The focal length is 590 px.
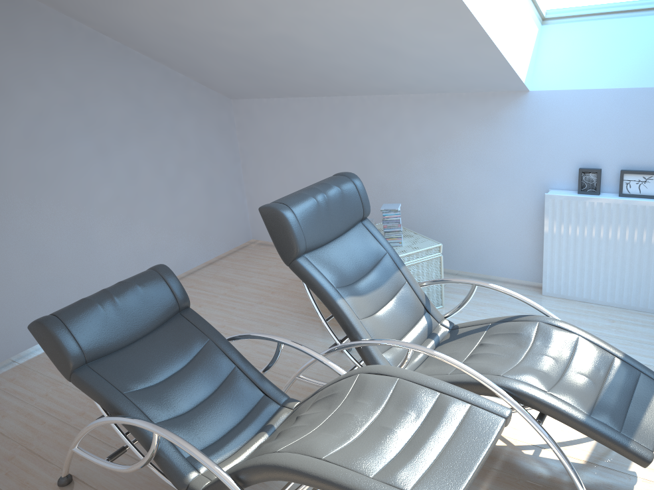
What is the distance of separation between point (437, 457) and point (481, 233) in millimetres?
3010

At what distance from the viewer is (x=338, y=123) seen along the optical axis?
16.9ft

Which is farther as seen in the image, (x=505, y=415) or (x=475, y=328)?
(x=475, y=328)

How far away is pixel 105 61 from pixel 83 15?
43 cm

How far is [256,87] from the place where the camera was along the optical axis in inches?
205

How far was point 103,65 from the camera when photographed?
460 centimetres

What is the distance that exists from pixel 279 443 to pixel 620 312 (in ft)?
9.72

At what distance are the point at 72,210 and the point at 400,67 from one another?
8.85 ft

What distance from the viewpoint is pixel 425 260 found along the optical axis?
4.24m

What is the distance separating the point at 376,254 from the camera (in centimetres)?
334

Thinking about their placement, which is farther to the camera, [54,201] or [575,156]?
[54,201]

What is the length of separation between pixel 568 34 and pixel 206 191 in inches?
133

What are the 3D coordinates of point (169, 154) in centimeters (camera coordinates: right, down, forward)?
(-140, -80, 523)

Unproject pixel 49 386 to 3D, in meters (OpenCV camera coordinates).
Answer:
(-1.85, 0.94, 3.92)

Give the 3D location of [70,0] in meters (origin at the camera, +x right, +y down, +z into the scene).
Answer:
(-1.75, -1.67, 4.01)

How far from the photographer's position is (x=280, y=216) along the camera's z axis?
9.51ft

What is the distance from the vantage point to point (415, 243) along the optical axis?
171 inches

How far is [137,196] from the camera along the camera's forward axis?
5008mm

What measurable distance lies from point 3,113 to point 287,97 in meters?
2.32

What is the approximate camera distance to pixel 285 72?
4686 millimetres

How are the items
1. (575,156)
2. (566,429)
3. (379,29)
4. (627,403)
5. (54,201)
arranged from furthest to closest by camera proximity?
(54,201), (575,156), (379,29), (566,429), (627,403)

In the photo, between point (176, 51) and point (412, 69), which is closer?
point (412, 69)

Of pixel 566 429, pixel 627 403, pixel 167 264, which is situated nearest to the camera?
pixel 627 403
